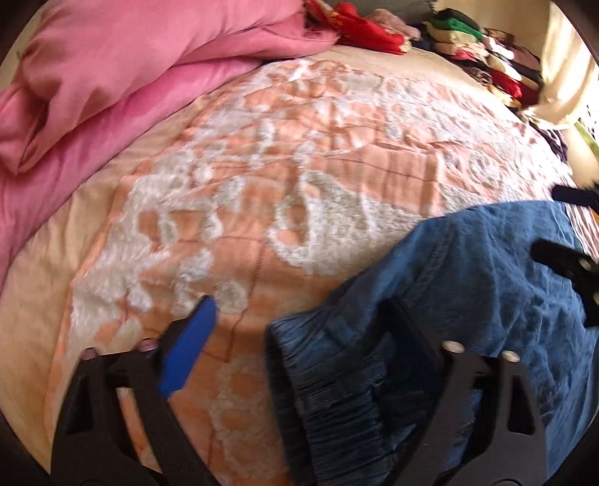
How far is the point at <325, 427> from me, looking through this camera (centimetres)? 7.3 cm
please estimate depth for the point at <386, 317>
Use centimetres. 9.3 cm
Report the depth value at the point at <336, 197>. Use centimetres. 15.1 cm
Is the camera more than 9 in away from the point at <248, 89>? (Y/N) Y
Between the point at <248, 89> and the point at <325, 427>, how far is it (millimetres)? 366 mm
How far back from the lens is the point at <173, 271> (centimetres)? 12.5 cm
